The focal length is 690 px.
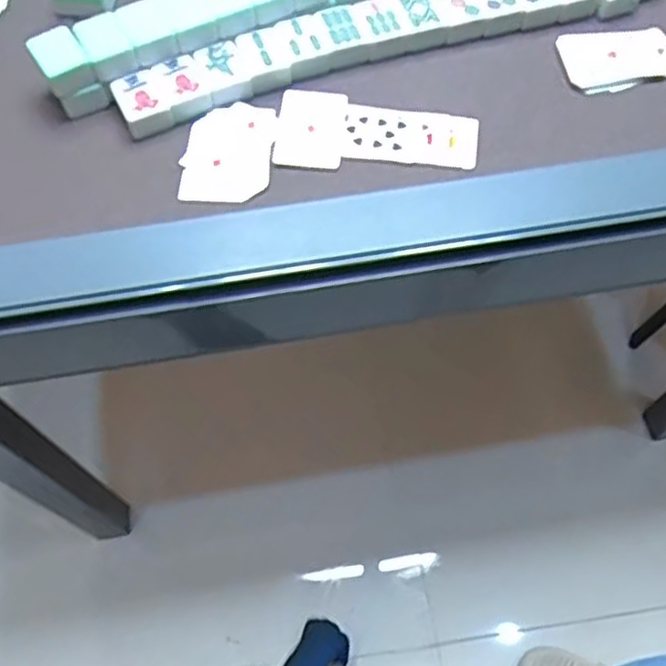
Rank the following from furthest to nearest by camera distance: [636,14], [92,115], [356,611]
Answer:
[356,611]
[636,14]
[92,115]

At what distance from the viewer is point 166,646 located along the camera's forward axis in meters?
1.143

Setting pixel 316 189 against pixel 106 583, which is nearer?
pixel 316 189

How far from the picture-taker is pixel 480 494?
4.339 feet

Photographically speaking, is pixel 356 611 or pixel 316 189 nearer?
pixel 316 189

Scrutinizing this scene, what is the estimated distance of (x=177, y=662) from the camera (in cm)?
112.8

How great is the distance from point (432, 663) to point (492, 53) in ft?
3.020

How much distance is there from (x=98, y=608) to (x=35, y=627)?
109mm

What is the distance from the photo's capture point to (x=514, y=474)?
4.358ft

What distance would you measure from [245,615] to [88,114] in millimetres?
847

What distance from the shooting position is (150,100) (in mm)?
609

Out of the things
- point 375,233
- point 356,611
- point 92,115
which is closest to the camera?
point 375,233

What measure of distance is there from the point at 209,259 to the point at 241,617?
78.6 cm

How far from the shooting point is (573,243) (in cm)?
57.8

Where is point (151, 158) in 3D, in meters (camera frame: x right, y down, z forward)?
(-0.161, -0.154, 0.609)

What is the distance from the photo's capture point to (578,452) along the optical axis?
1331 millimetres

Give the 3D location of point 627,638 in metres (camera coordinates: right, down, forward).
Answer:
(0.491, 0.510, 1.148)

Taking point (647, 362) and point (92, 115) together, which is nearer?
point (92, 115)

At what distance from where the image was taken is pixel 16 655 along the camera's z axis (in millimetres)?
1150

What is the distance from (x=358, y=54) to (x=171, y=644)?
96.9cm

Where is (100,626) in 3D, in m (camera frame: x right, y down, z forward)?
(-0.395, 0.497, 1.166)

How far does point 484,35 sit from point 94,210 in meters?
0.409

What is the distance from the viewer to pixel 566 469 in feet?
4.344
